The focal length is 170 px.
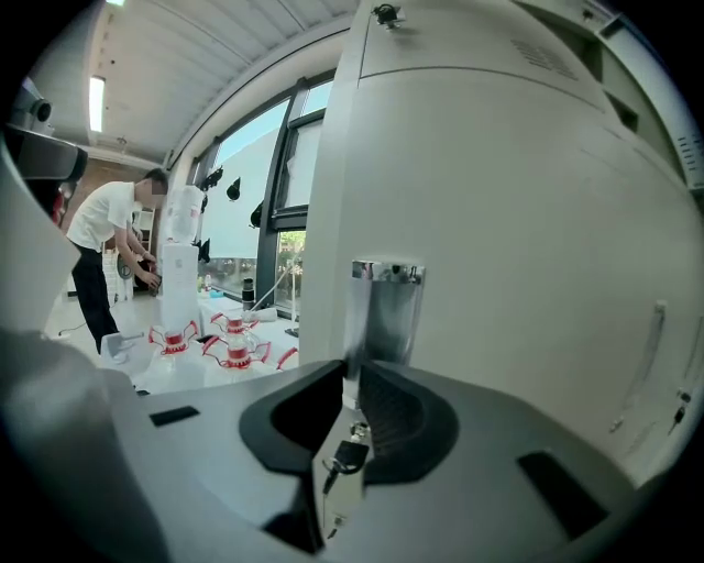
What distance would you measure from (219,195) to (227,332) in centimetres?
181.0

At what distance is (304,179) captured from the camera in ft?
3.266

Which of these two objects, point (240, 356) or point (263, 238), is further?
point (263, 238)

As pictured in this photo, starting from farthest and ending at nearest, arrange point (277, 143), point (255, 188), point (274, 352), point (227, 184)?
point (227, 184), point (255, 188), point (277, 143), point (274, 352)

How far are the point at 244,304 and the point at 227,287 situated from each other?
0.638 meters

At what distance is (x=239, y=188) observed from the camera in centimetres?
131.8

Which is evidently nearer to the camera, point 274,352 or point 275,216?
point 274,352

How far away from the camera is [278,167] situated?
101.1cm

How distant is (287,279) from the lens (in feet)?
3.649

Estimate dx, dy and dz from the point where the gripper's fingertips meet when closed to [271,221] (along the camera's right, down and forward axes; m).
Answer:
(-0.552, -0.449, 0.956)

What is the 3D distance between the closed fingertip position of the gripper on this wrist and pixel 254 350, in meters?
0.603

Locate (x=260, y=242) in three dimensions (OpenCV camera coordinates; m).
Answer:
(-0.635, -0.249, 1.061)

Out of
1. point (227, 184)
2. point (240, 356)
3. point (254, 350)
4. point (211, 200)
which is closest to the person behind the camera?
point (240, 356)

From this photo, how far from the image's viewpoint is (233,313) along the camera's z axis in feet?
3.275

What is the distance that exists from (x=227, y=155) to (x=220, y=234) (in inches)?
42.32

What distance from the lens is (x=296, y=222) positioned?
3.263ft

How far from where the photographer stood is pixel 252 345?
567 mm

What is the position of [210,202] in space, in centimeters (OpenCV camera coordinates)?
(-174.6, -93.6, 159.2)

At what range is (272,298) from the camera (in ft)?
3.761

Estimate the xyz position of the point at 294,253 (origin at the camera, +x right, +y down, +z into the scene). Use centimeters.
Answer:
(-38.3, -16.6, 107.5)

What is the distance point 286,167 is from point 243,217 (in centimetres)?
60.3

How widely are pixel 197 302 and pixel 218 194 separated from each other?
1320 mm

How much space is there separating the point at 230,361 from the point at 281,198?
104.7 centimetres

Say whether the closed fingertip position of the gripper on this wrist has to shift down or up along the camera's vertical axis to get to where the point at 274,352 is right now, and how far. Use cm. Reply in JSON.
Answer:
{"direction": "down", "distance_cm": 25.9}

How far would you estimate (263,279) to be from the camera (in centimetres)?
109.3

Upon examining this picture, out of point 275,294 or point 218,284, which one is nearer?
point 275,294
